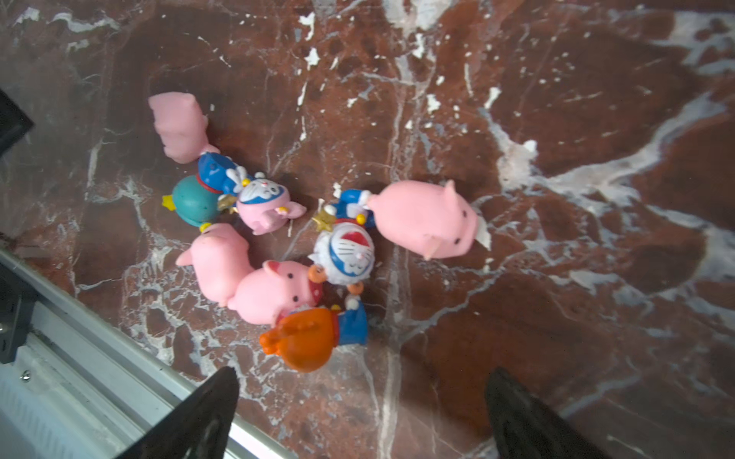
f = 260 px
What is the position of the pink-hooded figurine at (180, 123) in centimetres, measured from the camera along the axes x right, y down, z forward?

(-10.6, -6.0, 15.4)

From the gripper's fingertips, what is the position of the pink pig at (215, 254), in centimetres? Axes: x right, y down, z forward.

(-8.2, -3.8, 5.6)

